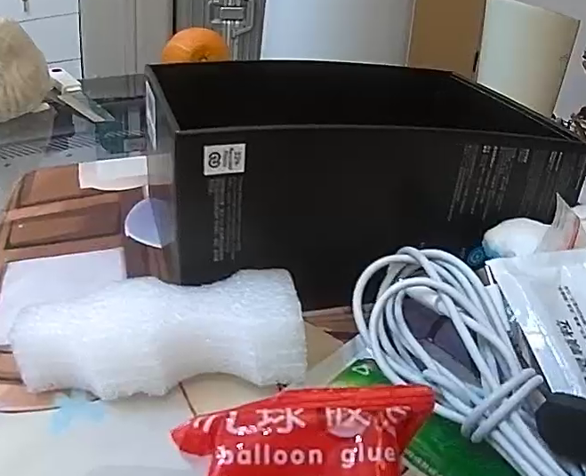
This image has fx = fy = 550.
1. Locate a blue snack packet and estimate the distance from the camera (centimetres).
I can't spot any blue snack packet.
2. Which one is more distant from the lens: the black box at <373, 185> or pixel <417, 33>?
pixel <417, 33>
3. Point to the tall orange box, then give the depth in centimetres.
I can't answer that: there isn't a tall orange box in the photo.
